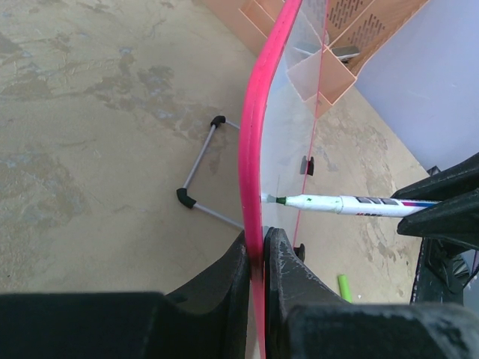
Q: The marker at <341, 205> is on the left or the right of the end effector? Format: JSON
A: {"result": "right"}
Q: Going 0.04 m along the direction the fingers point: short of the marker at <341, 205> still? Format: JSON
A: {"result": false}
